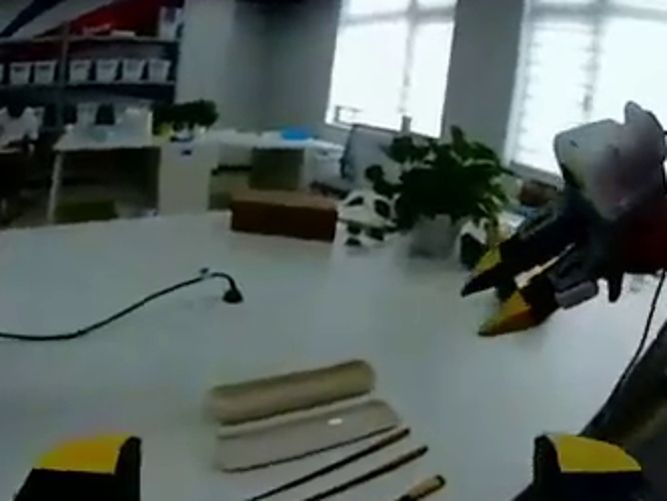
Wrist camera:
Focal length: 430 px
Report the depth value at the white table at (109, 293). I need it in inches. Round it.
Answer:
The depth is 30 inches.
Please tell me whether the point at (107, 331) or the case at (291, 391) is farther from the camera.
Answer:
The point at (107, 331), it's more distant.
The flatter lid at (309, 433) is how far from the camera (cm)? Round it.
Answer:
I'd say 49 centimetres.
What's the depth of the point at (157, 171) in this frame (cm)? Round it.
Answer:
Roughly 313 centimetres from the viewpoint.
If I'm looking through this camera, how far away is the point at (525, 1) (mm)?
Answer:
It's 2546 millimetres away.
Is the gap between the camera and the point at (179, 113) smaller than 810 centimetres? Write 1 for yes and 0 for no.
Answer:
1
